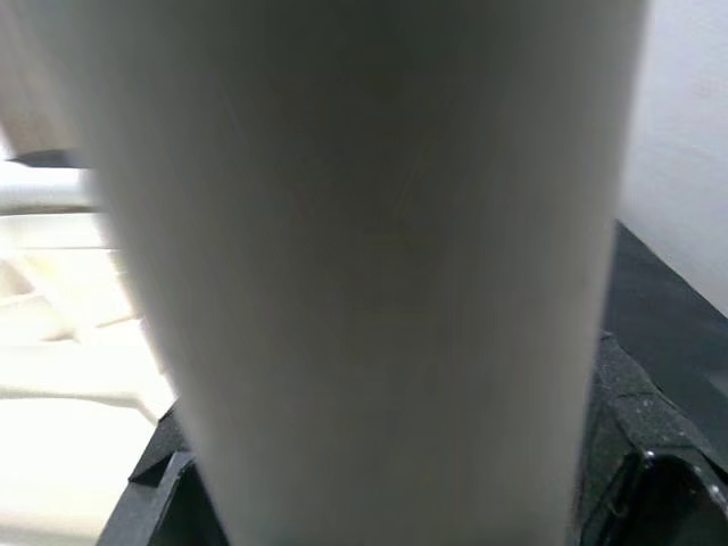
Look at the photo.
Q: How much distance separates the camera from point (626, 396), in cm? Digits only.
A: 6.5
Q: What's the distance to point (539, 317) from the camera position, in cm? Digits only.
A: 5.3
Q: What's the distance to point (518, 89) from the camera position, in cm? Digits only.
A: 4.3
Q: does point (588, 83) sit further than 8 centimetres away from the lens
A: No
